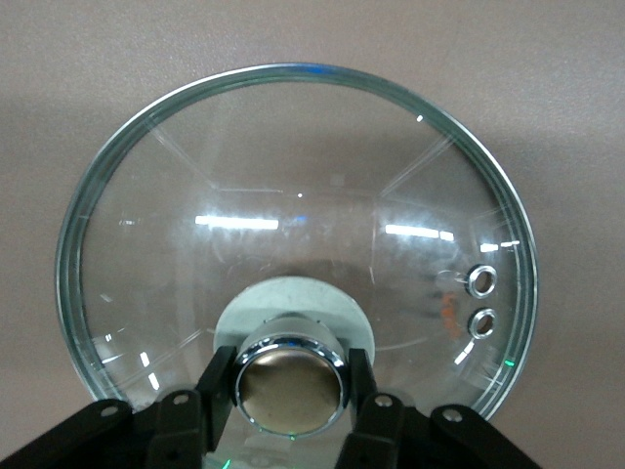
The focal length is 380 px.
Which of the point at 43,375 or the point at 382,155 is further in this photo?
the point at 43,375

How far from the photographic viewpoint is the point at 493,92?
167 mm

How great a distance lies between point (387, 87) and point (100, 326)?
188 millimetres

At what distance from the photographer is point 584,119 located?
170 mm

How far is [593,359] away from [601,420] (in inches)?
1.67

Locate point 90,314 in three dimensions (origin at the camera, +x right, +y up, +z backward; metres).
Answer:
(-0.119, -0.040, -0.198)

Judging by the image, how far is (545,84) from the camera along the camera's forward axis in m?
0.166

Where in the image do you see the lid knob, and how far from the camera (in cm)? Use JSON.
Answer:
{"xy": [288, 377], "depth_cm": 13.6}

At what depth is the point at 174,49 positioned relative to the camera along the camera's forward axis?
162 mm

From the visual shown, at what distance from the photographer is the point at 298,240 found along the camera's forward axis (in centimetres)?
18.6

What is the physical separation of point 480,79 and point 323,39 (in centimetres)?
7.1

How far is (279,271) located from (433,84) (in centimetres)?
11.2

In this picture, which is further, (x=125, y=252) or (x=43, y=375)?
(x=43, y=375)

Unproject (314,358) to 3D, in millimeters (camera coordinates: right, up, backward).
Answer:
(0, -42, -134)

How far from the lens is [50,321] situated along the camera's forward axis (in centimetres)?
20.0

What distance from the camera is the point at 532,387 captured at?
21.0 centimetres

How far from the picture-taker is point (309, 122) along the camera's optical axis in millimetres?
171
